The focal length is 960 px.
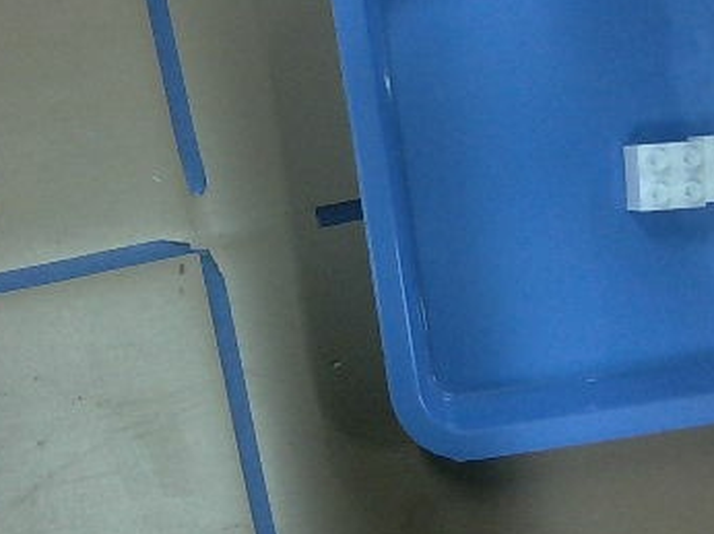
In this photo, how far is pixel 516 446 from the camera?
1.522ft

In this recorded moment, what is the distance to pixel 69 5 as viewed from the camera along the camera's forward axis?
457 millimetres

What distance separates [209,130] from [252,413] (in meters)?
0.143

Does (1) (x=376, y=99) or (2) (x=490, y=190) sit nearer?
(1) (x=376, y=99)

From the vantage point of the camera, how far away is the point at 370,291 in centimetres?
48.2

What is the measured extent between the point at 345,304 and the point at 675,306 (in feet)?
0.546

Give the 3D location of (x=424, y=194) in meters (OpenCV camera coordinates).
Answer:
(0.033, -0.036, 0.478)

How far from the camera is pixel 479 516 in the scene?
49.7 cm

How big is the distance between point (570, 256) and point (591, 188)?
0.117ft

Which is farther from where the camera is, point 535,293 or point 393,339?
point 535,293

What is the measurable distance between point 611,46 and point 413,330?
6.81 inches

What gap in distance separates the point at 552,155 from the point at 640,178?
4.4 cm

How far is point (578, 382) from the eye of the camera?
49.1cm

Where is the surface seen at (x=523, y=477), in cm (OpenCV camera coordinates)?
(8.4, 10.6, 49.7)

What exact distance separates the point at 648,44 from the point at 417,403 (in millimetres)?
211

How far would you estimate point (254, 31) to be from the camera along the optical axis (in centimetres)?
46.5

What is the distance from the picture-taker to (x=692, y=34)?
18.89 inches

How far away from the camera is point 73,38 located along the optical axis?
18.06 inches

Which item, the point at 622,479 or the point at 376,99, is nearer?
the point at 376,99

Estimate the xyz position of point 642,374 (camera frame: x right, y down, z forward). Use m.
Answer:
(0.143, 0.053, 0.491)

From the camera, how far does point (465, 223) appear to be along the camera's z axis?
48.1 cm
